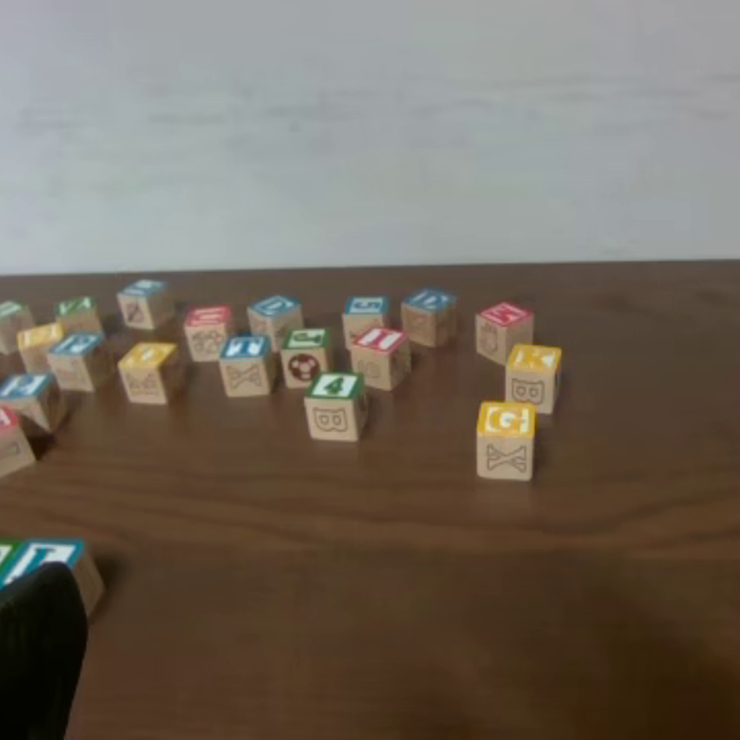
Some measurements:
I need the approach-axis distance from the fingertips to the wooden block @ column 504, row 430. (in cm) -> 23.3
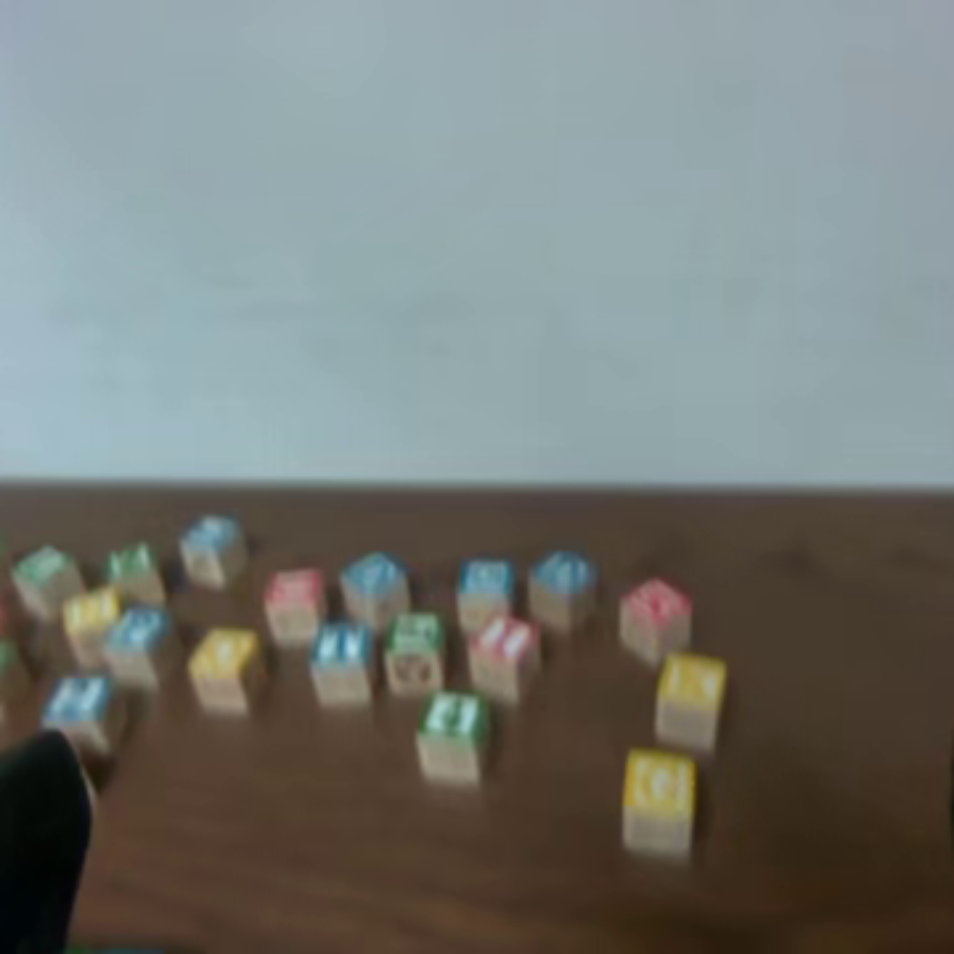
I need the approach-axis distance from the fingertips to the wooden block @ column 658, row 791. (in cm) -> 21.8
